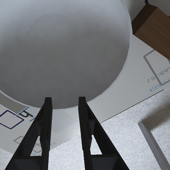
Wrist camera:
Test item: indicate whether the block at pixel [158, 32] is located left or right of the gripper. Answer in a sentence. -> For alignment with the block at pixel [158, 32], the direction of travel is right.
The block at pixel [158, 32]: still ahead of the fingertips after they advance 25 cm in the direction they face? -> no
